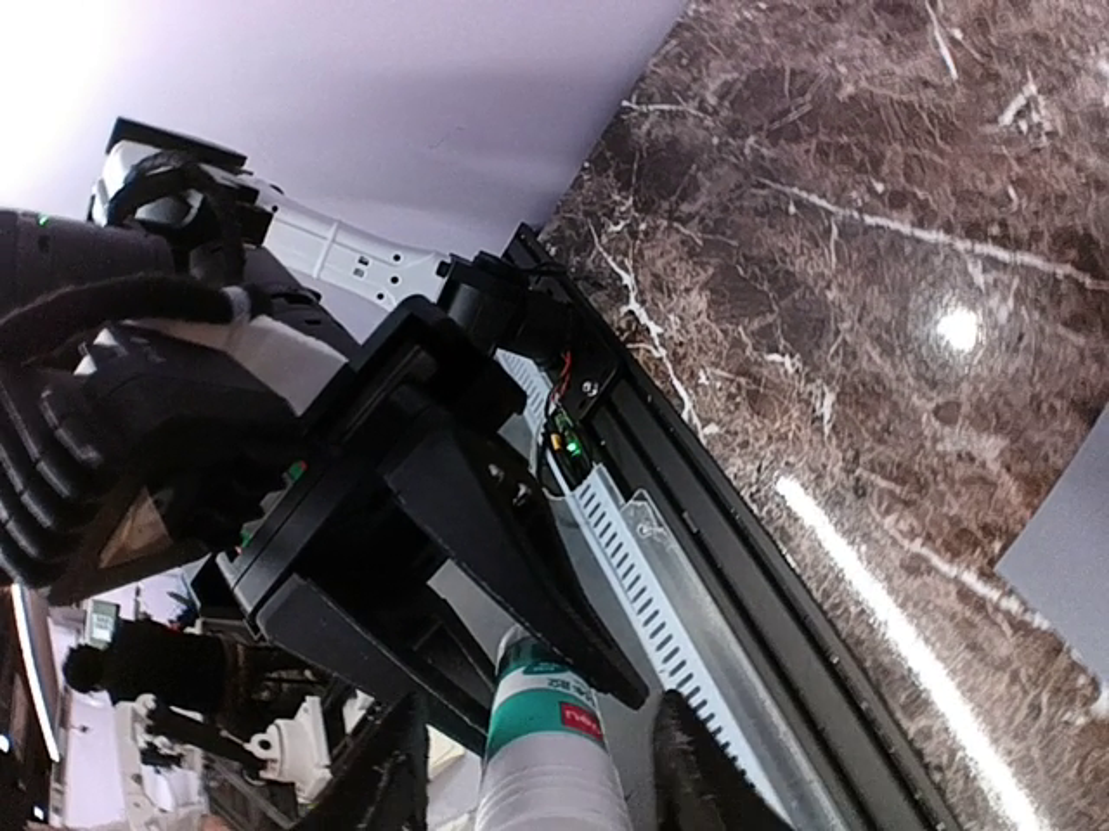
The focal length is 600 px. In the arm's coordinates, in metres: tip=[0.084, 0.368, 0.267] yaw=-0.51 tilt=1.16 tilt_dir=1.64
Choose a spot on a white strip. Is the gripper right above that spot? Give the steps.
White strip: at (976, 740)
Spot straight below the gripper: (540, 717)
Error right in the picture ≈ 0.015 m
Error up in the picture ≈ -0.052 m
Picture right, in the arm's axes = (cos(yaw), sin(yaw)) = (cos(-0.51), sin(-0.51)) = (0.873, -0.488)
Picture up, in the arm's axes = (-sin(yaw), cos(yaw)) = (0.488, 0.873)
Move = error right × picture right + error up × picture up = 0.015 × (0.873, -0.488) + (-0.052) × (0.488, 0.873) = (-0.012, -0.053) m
Goal = tip + move = (0.084, 0.368) + (-0.012, -0.053) = (0.072, 0.315) m
Distance to move = √((-0.012)² + (-0.053)²) = 0.054 m
Lined up (within 0.02 m)? 0.054 ≥ 0.02, so no
